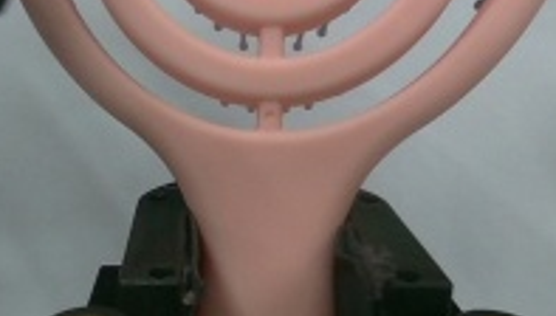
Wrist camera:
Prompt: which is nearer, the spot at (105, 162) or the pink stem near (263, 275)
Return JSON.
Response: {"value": "pink stem near (263, 275)"}

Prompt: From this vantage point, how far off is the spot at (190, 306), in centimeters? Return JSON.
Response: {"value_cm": 7.4}

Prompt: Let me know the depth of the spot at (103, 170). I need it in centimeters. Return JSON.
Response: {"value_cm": 24.6}

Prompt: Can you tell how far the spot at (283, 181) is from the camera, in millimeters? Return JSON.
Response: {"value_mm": 79}

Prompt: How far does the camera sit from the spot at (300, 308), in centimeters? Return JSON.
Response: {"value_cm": 8.2}

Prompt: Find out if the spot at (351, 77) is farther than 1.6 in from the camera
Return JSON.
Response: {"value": true}

